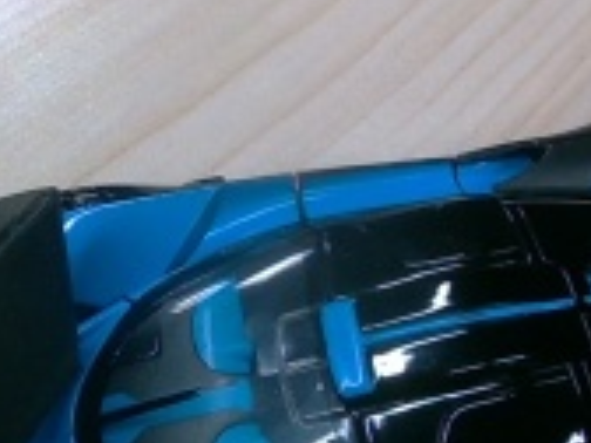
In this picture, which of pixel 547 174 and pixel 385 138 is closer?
pixel 547 174

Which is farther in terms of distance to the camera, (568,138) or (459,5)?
(459,5)

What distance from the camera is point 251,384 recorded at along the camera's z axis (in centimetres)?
9.5

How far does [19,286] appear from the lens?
0.257 feet

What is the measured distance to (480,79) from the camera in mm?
153

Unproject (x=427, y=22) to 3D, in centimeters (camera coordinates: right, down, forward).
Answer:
(2.9, -4.3, 16.1)

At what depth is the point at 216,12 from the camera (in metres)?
0.160

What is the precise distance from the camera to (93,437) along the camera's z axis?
86 mm

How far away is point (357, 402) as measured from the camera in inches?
3.40

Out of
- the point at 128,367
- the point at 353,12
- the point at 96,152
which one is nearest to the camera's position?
the point at 128,367

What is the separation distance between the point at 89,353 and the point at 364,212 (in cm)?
4.1

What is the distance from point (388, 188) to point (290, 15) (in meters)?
0.064

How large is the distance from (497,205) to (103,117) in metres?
0.079

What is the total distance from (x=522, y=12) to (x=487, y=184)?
70mm

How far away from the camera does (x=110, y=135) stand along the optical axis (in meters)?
0.143

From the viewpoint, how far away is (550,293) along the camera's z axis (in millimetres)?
91

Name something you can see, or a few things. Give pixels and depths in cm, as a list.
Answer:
- glossy toy car [441, 370]: 8.7 cm

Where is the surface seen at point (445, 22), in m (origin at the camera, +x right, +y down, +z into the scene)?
(0.032, -0.043, 0.161)
